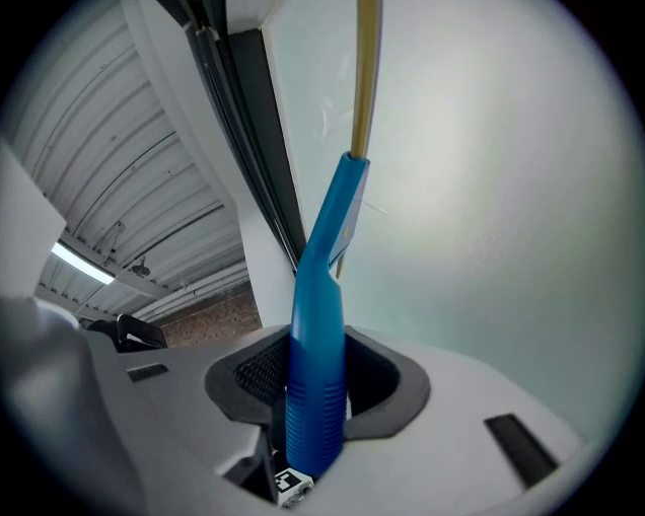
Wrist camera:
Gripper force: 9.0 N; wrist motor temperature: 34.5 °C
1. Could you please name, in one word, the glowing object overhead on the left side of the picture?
Light
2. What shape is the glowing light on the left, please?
Long and narrow
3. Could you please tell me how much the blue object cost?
I can't tell the price of the blue object from this photo.
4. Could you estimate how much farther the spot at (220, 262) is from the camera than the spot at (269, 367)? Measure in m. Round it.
1.8 m.
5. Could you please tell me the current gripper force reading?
9.0 N
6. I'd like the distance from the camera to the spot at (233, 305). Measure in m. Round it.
1.8 m.
